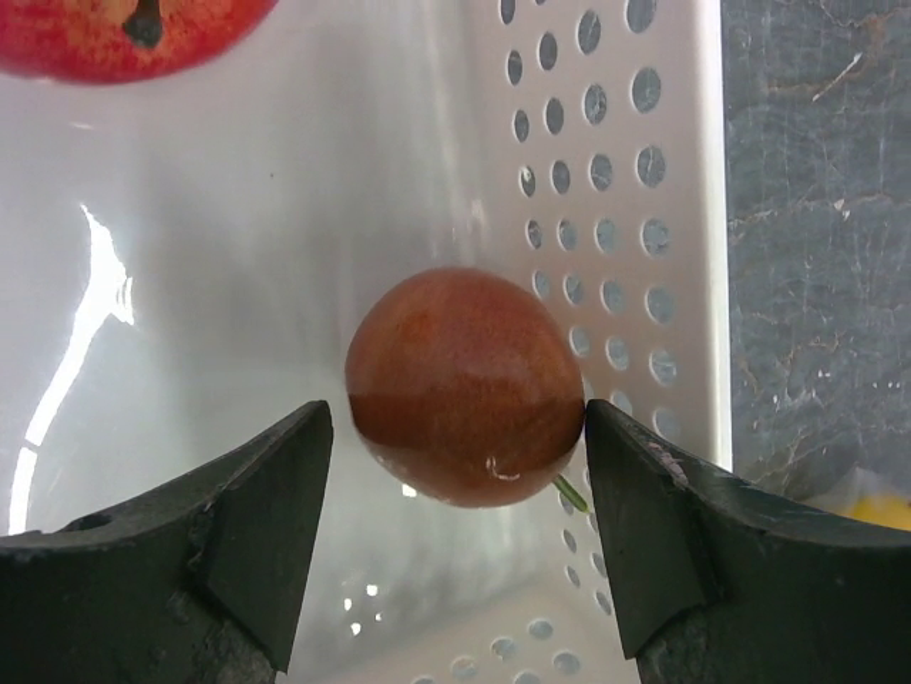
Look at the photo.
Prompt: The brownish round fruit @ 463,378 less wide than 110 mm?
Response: yes

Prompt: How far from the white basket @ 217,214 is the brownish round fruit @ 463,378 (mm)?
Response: The distance is about 79 mm.

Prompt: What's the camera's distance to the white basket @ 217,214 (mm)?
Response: Roughly 145 mm.

